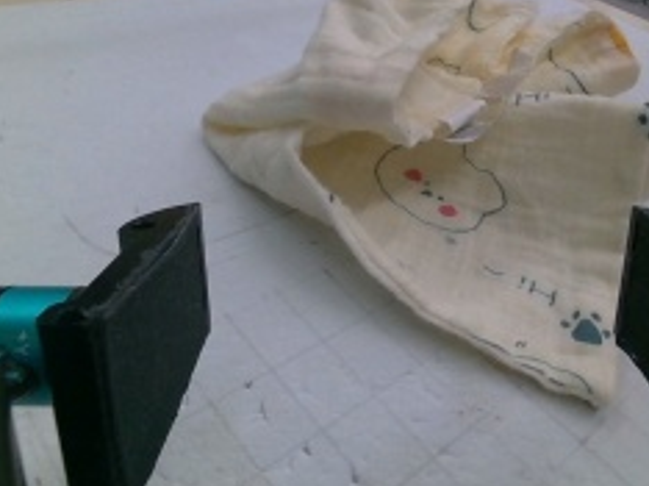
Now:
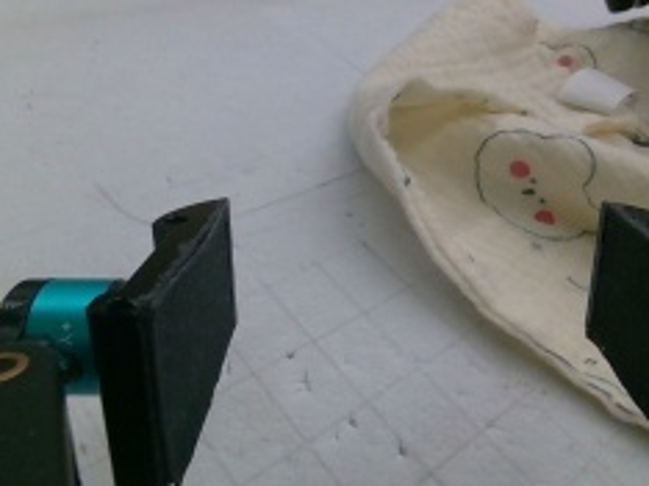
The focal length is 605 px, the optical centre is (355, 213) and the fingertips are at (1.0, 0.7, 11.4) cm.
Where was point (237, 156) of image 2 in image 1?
[205, 186]
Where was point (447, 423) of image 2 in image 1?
[401, 450]
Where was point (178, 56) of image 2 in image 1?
[152, 86]
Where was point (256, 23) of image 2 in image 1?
[231, 51]
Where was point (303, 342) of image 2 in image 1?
[262, 372]
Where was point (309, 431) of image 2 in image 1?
[263, 460]
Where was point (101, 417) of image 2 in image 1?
[56, 443]
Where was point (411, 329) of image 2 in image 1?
[369, 355]
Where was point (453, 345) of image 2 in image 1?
[410, 372]
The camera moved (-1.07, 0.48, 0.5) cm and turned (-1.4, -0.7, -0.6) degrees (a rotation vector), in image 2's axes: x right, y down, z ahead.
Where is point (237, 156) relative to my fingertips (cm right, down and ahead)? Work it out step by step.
In image 1: (205, 186)
Lens distortion: small
Corrected for the turn = (205, 186) rotated by (1.4, 0.7, 0.6) degrees = (213, 170)
Shift in x = 213 − 237 = -24 px
Pixels from centre = 213 − 355 = -142 px
Depth = (focal length × move right − pixels from centre × move ahead) / shift = (605 × (-1.07) − (-142) × 0.5) / (-24) = (-647.35 − (-71)) / (-24) = -576.35 / (-24) = 24.0 cm
Right of the camera = (x − centre x) × depth / focal length = (237 − 355) × 24.0 / 605 = -4.7 cm
Down from the camera = (y − centre y) × depth / focal length = (156 − 213) × 24.0 / 605 = -2.3 cm
Offset = (right, down, depth) − fingertips = (-4.7, -2.3, 24.0) − (1.0, 0.7, 11.4) = (-5.7, -3.0, 12.6) cm
Between the fingers? no
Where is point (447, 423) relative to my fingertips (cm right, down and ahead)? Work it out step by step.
In image 1: (401, 450)
Lens distortion: small
Corrected for the turn = (401, 450) rotated by (1.4, 0.7, 0.6) degrees = (406, 434)
Shift in x = 406 − 447 = -41 px
Pixels from centre = 406 − 355 = 51 px
Depth = (focal length × move right − pixels from centre × move ahead) / shift = (605 × (-1.07) − 51 × 0.5) / (-41) = (-647.35 − 25.5) / (-41) = -672.85 / (-41) = 16.4 cm
Right of the camera = (x − centre x) × depth / focal length = (447 − 355) × 16.4 / 605 = 2.5 cm
Down from the camera = (y − centre y) × depth / focal length = (423 − 213) × 16.4 / 605 = 5.7 cm
Offset = (right, down, depth) − fingertips = (2.5, 5.7, 16.4) − (1.0, 0.7, 11.4) = (1.5, 5.0, 5.0) cm
Between the fingers? no
